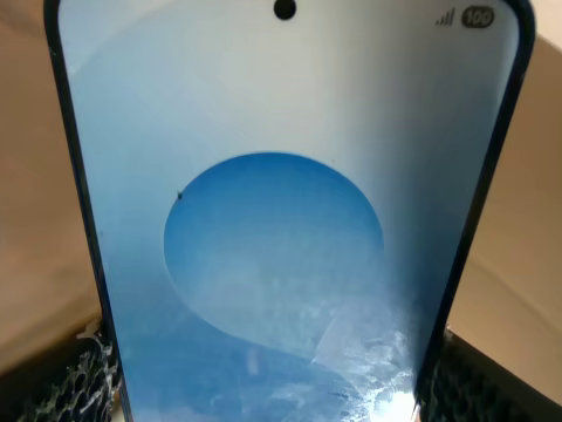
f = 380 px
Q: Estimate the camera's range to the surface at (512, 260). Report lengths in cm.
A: 84cm
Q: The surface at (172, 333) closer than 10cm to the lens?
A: yes
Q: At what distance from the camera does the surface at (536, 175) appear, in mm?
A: 794mm
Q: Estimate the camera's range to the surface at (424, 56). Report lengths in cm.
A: 6cm
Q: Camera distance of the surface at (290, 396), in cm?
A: 9cm
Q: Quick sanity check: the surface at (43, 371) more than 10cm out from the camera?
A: no
